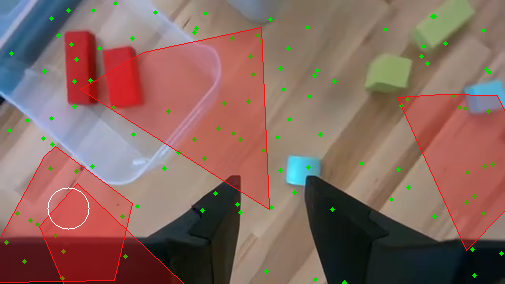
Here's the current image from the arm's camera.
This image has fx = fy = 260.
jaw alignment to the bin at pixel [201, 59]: 69 mm left / 47 mm up.
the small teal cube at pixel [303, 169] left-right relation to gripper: Right.
